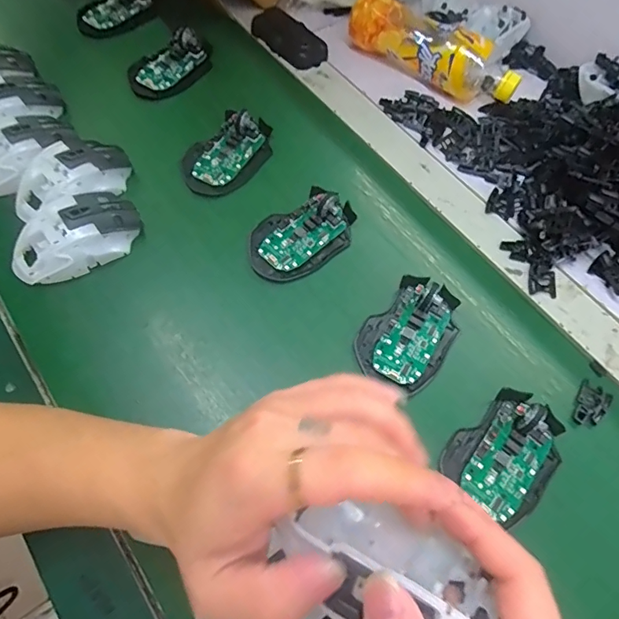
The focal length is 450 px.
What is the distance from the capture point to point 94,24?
570 millimetres

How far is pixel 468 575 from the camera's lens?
0.213m

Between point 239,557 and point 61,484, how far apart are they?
0.381 feet

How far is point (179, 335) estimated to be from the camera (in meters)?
0.391

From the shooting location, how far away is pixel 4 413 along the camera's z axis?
28.1cm

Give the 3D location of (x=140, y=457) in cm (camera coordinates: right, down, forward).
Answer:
(-9.2, 8.1, 24.6)

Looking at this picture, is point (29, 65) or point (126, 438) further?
point (29, 65)

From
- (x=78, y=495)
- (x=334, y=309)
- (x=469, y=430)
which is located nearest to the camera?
(x=78, y=495)

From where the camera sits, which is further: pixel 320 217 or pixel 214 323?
pixel 320 217

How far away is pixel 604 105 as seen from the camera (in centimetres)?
48.2

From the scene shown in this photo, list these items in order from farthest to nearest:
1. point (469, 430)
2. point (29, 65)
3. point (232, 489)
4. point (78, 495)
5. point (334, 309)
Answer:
point (29, 65), point (334, 309), point (469, 430), point (78, 495), point (232, 489)

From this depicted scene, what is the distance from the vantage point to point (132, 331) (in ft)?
1.305

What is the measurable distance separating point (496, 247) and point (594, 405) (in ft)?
0.564

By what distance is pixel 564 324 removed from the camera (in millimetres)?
427

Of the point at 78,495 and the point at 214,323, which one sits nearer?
the point at 78,495

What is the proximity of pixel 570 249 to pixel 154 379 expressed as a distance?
0.410 meters

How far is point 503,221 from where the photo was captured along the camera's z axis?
18.78 inches

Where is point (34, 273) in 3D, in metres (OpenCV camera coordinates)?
(-0.244, -0.032, 0.400)

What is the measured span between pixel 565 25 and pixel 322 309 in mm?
600

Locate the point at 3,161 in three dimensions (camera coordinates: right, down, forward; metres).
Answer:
(-0.292, -0.142, 0.431)

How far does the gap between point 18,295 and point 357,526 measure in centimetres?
38.5

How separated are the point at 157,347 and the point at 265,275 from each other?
0.116 m

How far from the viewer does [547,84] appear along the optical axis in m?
0.577
